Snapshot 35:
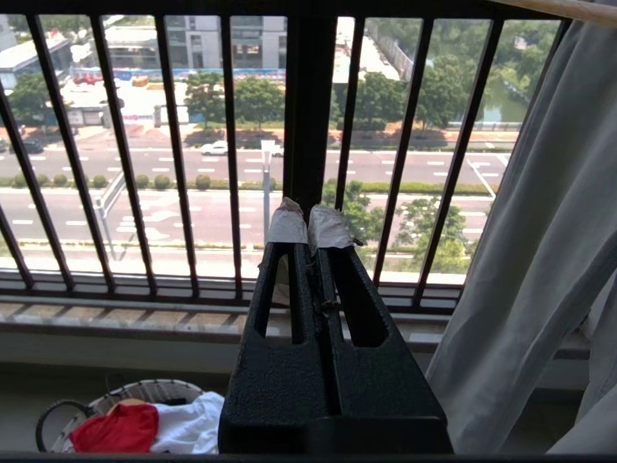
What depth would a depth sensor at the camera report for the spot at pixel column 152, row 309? 118.5 centimetres
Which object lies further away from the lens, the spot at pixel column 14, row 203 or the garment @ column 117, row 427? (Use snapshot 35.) the spot at pixel column 14, row 203
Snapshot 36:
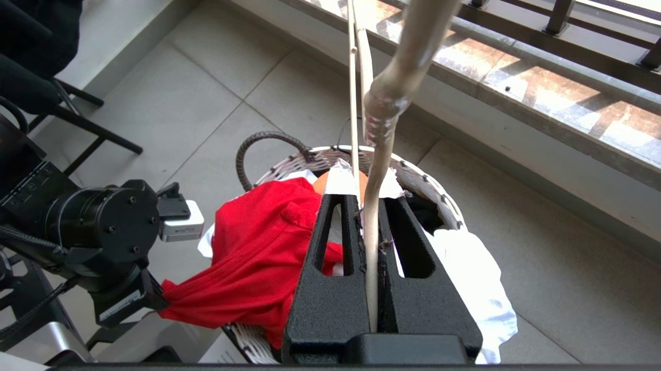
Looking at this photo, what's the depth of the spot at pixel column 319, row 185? 49.2 centimetres
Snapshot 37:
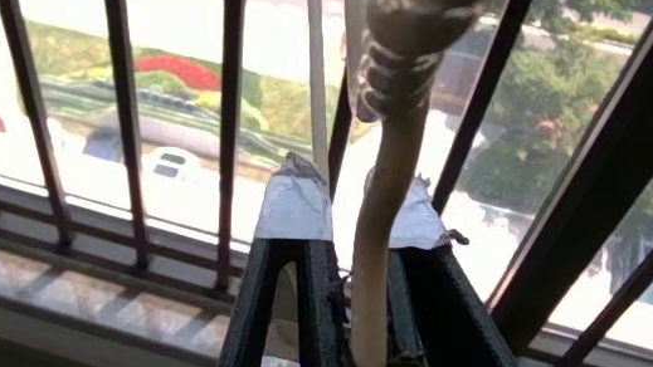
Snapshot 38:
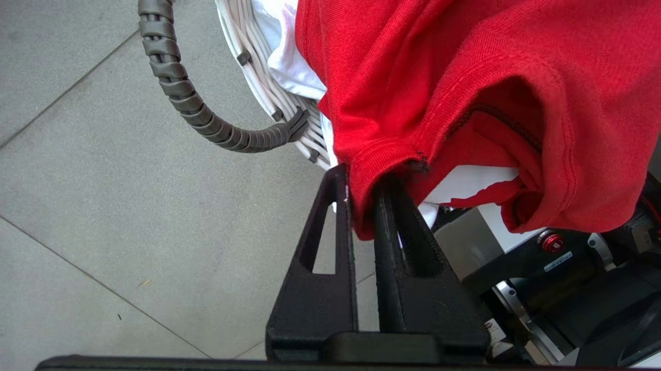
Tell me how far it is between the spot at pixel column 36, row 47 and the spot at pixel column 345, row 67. 52.1 centimetres
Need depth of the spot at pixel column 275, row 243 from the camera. 64.0 centimetres
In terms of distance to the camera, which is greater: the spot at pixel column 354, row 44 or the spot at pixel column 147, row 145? the spot at pixel column 147, row 145
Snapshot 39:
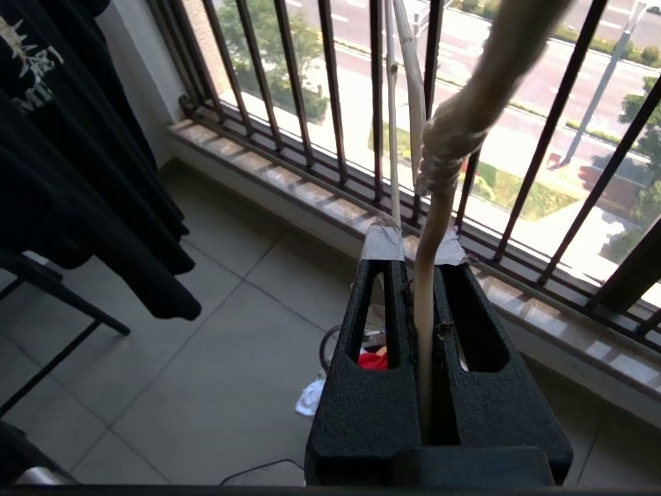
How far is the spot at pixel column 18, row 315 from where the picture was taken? 162.8 centimetres
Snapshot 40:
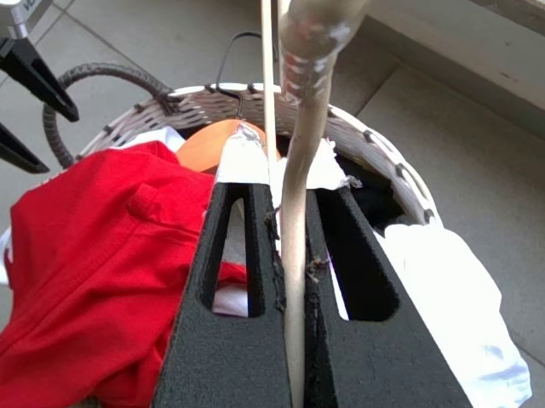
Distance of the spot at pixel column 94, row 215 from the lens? 38.7 centimetres
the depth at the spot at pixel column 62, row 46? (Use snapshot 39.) 67.3 centimetres
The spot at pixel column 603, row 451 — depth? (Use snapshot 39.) 113.3 centimetres
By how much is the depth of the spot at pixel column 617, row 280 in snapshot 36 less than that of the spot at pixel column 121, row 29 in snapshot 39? 74.7 centimetres
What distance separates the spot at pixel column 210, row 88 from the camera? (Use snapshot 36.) 115.9 centimetres
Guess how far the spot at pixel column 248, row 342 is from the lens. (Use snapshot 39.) 146.0 centimetres
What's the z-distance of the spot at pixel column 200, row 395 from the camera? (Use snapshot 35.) 91.1 centimetres
